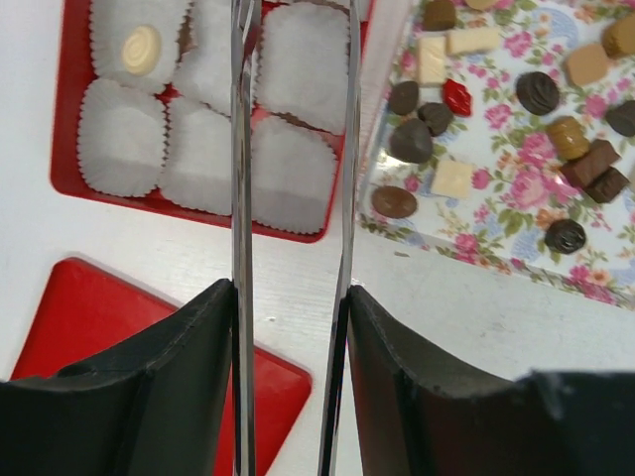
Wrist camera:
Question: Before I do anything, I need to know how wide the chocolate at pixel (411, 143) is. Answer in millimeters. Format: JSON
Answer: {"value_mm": 31}

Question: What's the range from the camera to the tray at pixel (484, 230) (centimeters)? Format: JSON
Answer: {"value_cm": 34.7}

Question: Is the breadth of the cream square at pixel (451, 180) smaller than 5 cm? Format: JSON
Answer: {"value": true}

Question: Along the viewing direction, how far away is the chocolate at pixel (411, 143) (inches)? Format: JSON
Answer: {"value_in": 12.5}

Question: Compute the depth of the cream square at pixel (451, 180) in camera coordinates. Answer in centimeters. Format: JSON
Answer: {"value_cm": 32.5}

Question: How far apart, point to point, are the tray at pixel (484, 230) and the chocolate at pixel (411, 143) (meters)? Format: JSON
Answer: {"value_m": 0.097}

